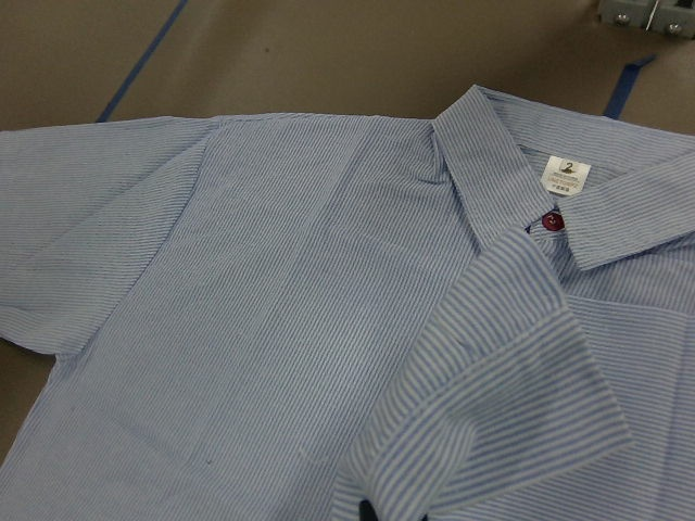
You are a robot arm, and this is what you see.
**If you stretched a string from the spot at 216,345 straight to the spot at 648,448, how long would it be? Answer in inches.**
Roughly 10.3 in.

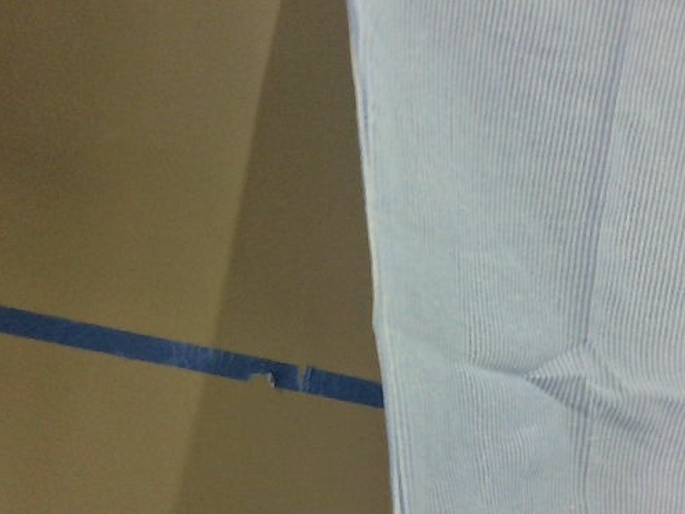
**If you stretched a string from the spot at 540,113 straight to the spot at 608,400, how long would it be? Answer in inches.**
Roughly 4.5 in.

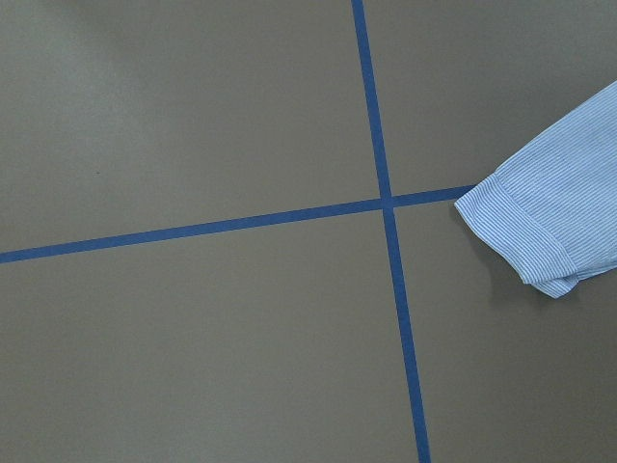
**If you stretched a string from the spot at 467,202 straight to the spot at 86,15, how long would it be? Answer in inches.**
Roughly 16.0 in.

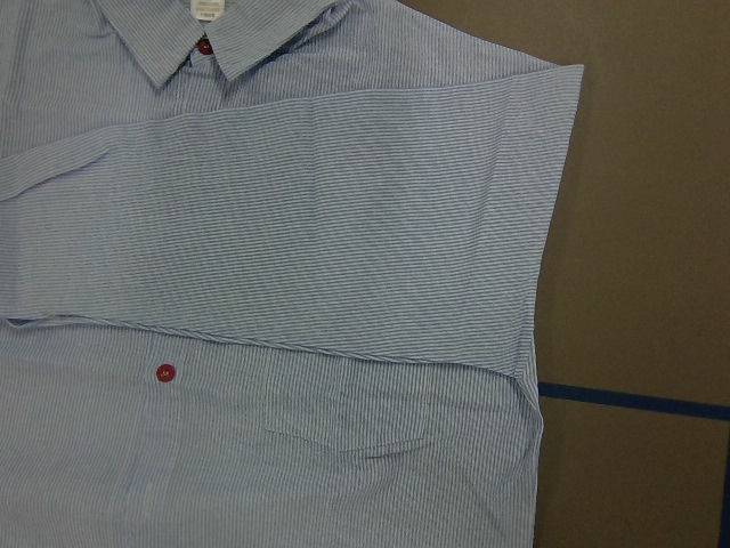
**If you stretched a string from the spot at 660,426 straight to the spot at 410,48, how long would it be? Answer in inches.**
Roughly 12.6 in.

